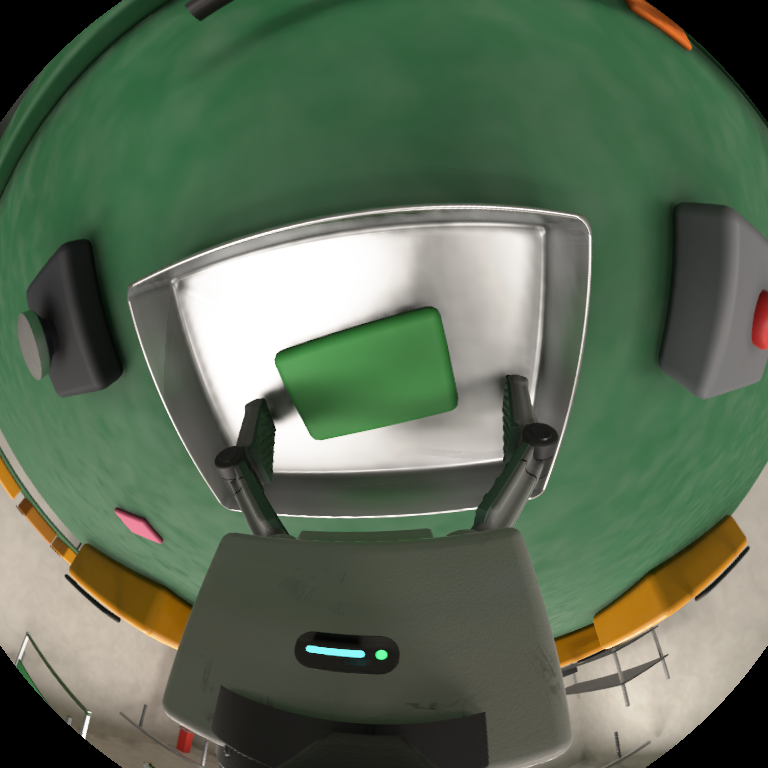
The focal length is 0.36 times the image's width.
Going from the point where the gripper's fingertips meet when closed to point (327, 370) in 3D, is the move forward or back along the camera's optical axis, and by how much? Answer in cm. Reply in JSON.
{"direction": "back", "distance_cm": 1.9}

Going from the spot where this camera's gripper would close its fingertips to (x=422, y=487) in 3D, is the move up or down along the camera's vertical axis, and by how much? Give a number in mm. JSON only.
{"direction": "down", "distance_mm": 56}

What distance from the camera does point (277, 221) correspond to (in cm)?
11.9

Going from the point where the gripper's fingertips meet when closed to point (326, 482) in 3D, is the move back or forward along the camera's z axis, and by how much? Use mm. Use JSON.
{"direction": "forward", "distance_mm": 27}

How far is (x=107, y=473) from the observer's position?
0.23 m

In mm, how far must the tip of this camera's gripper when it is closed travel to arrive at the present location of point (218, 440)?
121

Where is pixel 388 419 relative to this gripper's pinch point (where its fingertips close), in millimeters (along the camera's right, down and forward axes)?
(3, 8, -6)

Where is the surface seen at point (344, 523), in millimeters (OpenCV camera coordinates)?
(-35, 123, 225)

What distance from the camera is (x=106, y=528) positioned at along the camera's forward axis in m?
0.35

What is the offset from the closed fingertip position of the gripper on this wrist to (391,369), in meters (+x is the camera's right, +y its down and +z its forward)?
(0.004, -0.019, -0.020)

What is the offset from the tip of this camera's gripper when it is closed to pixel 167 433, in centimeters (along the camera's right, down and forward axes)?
(-18.5, 3.1, 2.9)

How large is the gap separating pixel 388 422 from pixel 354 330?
0.05 metres

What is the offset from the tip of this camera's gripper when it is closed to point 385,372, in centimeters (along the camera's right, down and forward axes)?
(0.1, -1.7, -1.9)

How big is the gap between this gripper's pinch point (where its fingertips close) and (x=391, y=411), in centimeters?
1.0

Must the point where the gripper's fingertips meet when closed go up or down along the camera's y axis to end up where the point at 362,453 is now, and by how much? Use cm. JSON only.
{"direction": "down", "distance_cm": 3.4}

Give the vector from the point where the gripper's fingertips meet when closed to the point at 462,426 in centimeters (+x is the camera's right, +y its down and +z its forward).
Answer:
(4.9, 1.5, 1.1)

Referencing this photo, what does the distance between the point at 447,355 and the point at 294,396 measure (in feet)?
0.27

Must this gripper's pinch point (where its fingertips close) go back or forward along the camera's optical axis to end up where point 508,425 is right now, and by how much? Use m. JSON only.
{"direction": "back", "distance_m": 0.041}

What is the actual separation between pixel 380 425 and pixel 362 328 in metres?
0.06

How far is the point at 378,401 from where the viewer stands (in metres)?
0.15
